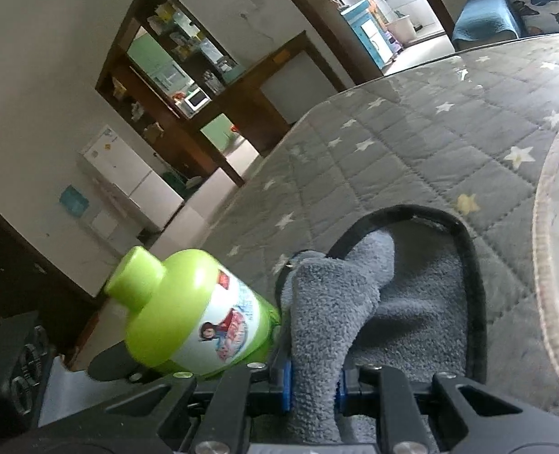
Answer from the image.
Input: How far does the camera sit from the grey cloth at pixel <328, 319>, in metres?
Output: 0.119m.
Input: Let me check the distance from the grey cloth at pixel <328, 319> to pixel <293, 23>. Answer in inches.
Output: 103.3in.
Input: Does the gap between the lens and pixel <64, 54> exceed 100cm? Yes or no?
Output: Yes.
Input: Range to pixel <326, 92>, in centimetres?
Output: 254.2cm.
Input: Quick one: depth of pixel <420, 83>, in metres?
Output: 0.422m.
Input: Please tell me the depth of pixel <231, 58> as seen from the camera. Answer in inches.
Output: 108.6in.
